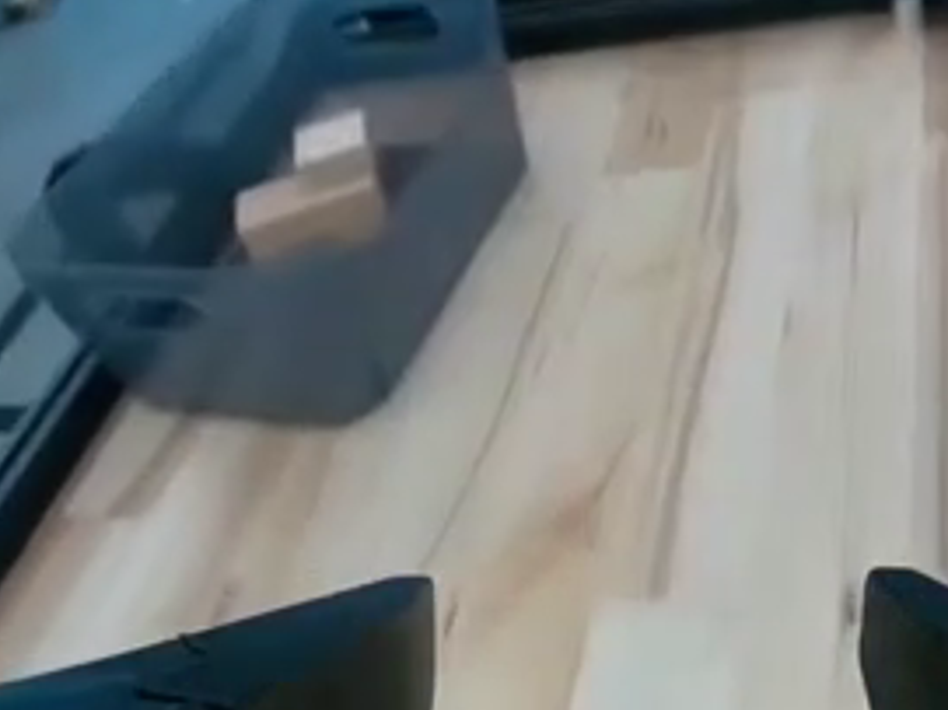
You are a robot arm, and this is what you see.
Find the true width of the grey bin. Approx. 21.4 centimeters
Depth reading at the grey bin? Approx. 39.7 centimeters
